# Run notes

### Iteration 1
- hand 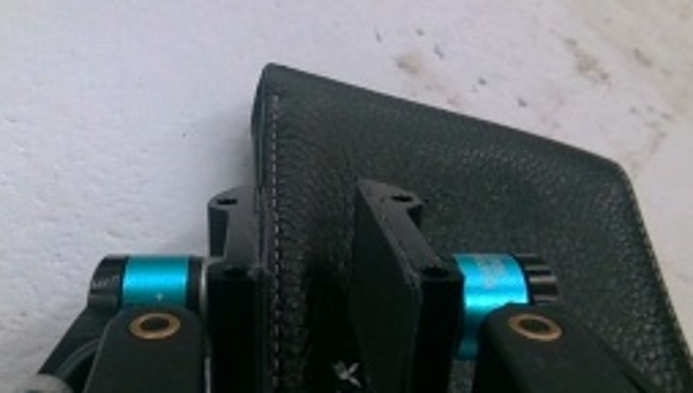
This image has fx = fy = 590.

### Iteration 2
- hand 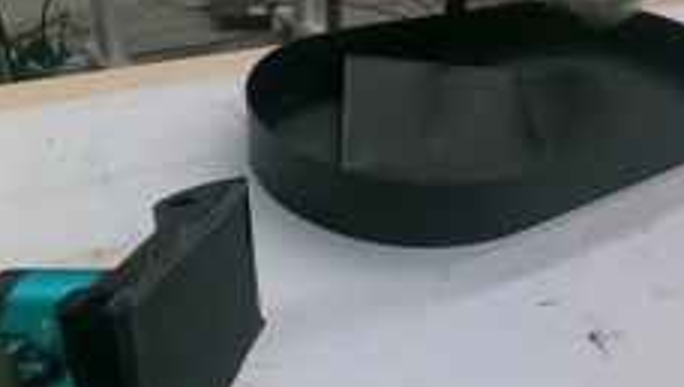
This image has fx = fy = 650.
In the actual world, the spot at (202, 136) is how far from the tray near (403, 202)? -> Roughly 0.121 meters in a straight line.
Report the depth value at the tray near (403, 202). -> I'd estimate 0.240 meters.
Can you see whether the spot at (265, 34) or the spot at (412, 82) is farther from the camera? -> That's the spot at (265, 34).
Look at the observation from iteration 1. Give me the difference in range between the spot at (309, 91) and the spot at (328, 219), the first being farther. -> Around 0.028 meters deeper.
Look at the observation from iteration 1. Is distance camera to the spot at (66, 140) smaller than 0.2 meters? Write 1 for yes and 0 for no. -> 1
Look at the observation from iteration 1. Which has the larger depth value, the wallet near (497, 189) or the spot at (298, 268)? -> The wallet near (497, 189).
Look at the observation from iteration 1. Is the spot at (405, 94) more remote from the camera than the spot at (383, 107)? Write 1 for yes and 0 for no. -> 1
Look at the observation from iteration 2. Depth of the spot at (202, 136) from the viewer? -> Around 0.319 meters.
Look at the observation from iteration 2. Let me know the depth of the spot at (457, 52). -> Close to 0.384 meters.
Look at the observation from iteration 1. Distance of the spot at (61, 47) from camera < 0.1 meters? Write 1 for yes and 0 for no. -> 0
